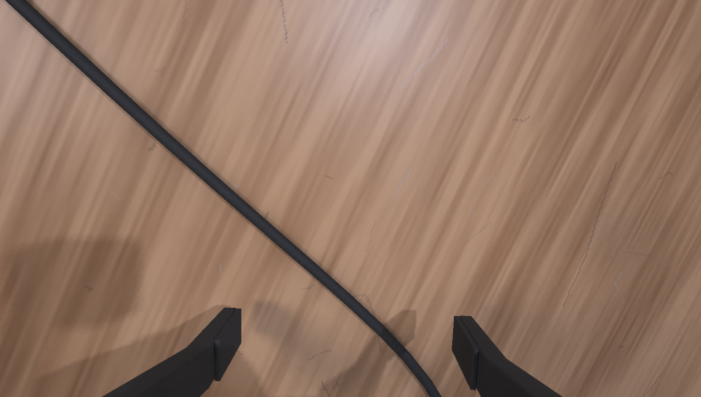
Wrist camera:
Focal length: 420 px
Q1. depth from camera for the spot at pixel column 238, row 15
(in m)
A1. 0.148

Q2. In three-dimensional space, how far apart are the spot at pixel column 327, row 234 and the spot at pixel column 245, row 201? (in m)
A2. 0.034

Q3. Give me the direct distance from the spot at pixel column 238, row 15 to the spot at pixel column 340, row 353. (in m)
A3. 0.138

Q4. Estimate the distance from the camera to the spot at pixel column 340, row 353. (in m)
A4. 0.178

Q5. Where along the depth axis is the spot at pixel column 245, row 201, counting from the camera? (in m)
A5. 0.159

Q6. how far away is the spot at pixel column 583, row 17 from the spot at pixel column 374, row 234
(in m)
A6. 0.125

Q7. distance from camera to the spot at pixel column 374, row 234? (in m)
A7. 0.172

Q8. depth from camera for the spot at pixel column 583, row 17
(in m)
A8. 0.174

